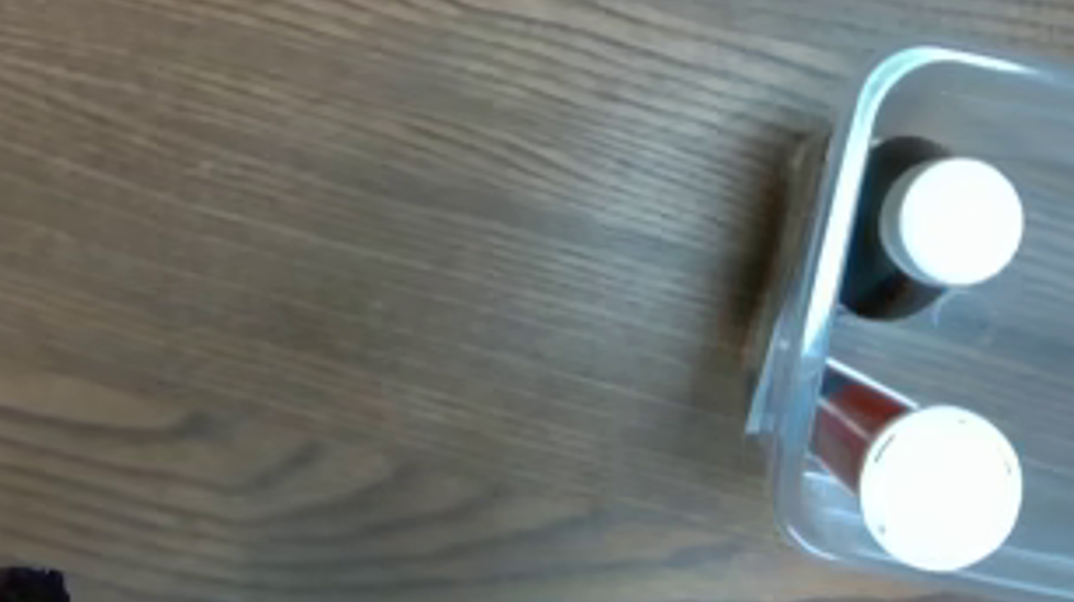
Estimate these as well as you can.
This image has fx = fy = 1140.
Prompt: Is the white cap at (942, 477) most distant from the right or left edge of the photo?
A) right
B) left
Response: B)

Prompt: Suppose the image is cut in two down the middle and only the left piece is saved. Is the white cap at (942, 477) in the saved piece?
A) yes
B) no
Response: B)

